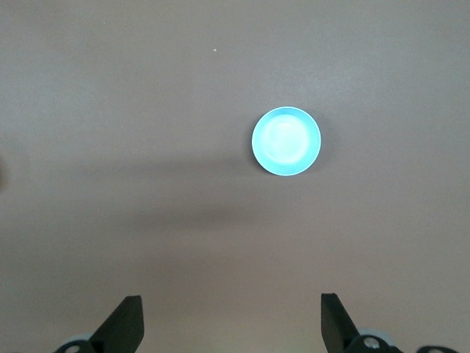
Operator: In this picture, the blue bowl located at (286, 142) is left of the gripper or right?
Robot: right
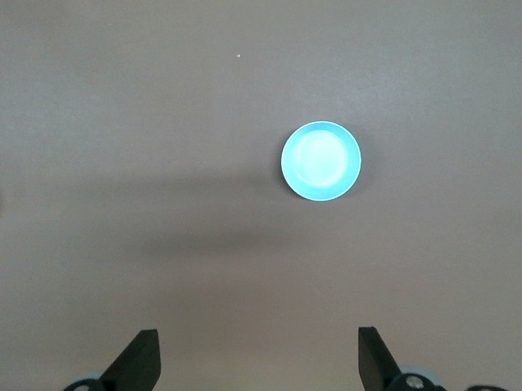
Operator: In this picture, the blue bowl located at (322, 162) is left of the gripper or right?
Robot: right
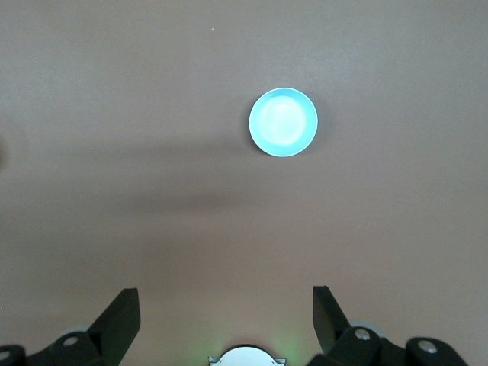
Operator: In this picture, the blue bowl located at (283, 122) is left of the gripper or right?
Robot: right
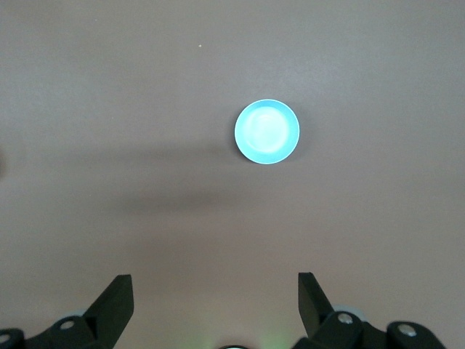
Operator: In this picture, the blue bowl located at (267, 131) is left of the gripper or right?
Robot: right
